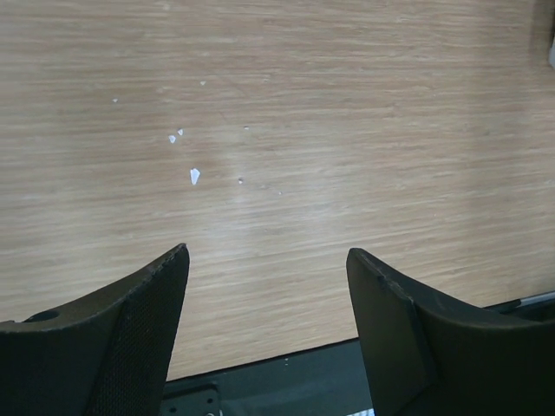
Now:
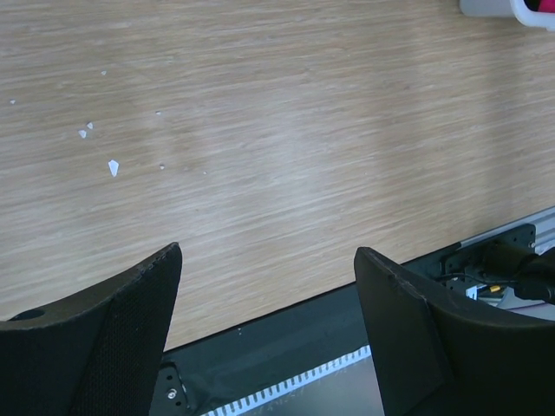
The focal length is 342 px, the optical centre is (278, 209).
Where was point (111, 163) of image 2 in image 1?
[193, 171]
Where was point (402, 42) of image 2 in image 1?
[488, 88]
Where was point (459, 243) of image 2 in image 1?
[519, 301]
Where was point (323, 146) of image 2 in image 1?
[398, 182]
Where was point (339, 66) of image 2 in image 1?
[424, 104]
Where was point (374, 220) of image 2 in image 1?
[436, 264]
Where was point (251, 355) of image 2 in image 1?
[293, 389]
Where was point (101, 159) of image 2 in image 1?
[185, 165]
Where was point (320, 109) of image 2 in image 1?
[400, 144]
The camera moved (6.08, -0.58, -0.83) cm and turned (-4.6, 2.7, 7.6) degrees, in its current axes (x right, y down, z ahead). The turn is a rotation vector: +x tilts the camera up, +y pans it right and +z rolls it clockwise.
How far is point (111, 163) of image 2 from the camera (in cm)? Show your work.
In image 1: (193, 171)
Lens distortion: small
With the camera's turn undone = (193, 171) rotated by (4.6, -2.7, -7.6) degrees = (168, 155)
Shift in x = 168 - 111 = 57 px
Pixels from centre = 168 - 278 = -110 px
Depth = (focal length * move right - pixels from centre * move ahead) / shift = (342 * 6.08 - (-110) * (-0.83)) / 57 = (2079.36 - 91.3) / 57 = 1988.06 / 57 = 34.9 cm
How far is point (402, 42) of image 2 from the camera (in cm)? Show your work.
In image 1: (488, 88)
Lens distortion: small
With the camera's turn undone = (488, 88) rotated by (4.6, -2.7, -7.6) degrees = (454, 34)
Shift in x = 454 - 402 = 52 px
Pixels from centre = 454 - 278 = 176 px
Depth = (focal length * move right - pixels from centre * move ahead) / shift = (342 * 6.08 - 176 * (-0.83)) / 52 = (2079.36 - (-146.08)) / 52 = 2225.44 / 52 = 42.8 cm
